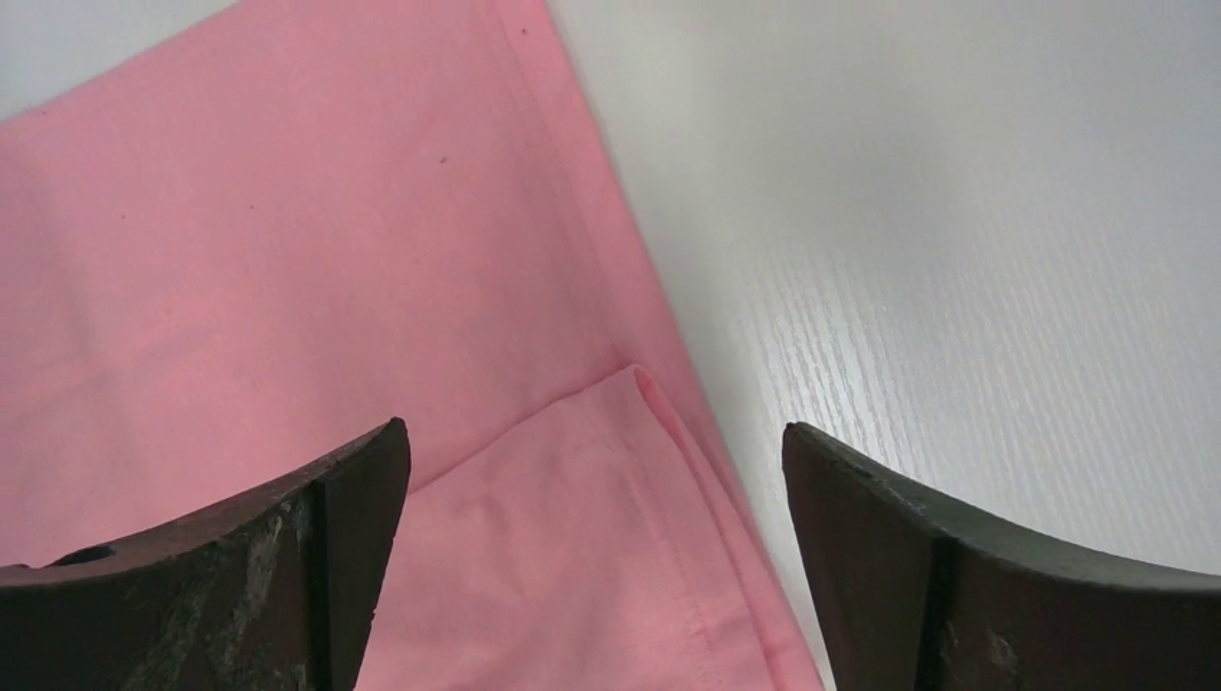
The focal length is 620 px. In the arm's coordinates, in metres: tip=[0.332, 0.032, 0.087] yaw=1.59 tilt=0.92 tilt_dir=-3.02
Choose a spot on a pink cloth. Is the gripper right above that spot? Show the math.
Pink cloth: at (320, 244)
Going straight down, the gripper lands at: (624, 416)
Error right in the image ≈ -0.114 m
Error up in the image ≈ 0.063 m
Image right, in the arm's axes = (cos(yaw), sin(yaw)) = (cos(1.59), sin(1.59)) = (-0.019, 1.000)
Image up, in the arm's axes = (-sin(yaw), cos(yaw)) = (-1.000, -0.019)
Move = error right × image right + error up × image up = -0.114 × (-0.019, 1.000) + 0.063 × (-1.000, -0.019) = (-0.061, -0.115) m
Target = tip + move = (0.332, 0.032) + (-0.061, -0.115) = (0.271, -0.083) m
Distance to move = √((-0.061)² + (-0.115)²) = 0.130 m
Lined up (within 0.02 m)? 0.130 ≥ 0.02, so no
